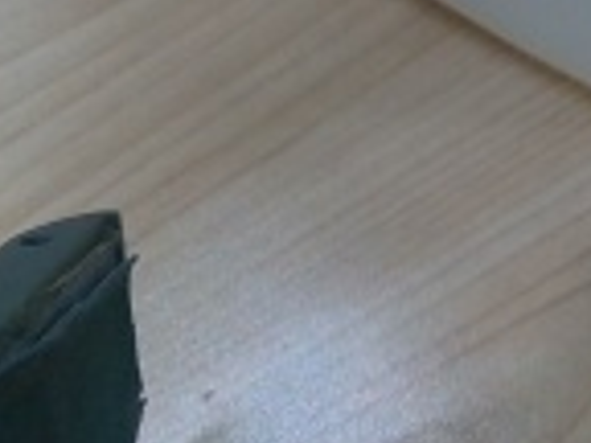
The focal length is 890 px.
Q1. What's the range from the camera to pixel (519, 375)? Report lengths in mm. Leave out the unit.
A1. 128

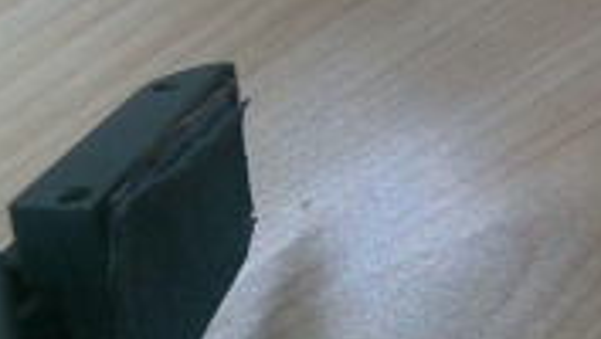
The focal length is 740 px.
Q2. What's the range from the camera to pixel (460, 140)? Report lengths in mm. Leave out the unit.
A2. 131

